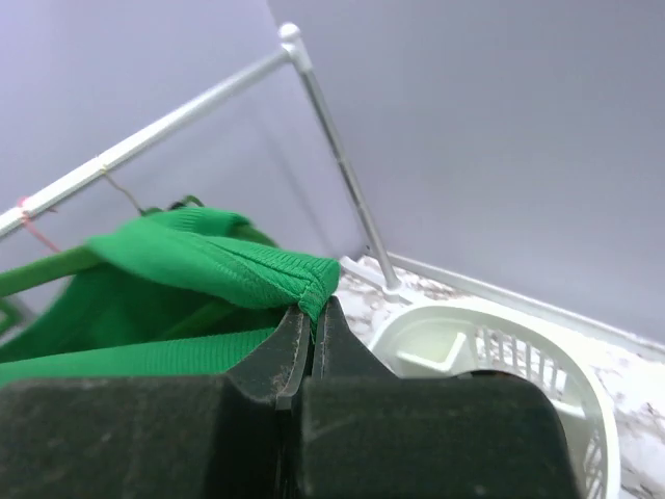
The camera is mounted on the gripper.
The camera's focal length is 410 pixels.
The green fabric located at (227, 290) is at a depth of fourteen centimetres.
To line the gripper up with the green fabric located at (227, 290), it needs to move three centimetres to the left.
